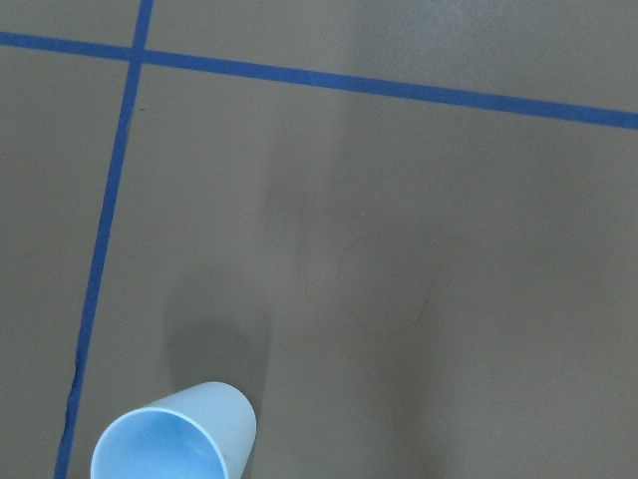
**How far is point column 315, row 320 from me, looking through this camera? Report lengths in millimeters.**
309 mm

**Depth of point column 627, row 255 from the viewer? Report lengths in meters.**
0.280 m

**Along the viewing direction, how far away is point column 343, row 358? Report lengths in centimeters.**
30.6 cm

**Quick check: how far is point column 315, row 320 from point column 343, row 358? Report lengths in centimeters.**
3.1 cm

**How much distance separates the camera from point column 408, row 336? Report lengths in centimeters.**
29.9 cm

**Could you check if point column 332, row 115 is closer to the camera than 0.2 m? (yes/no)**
no

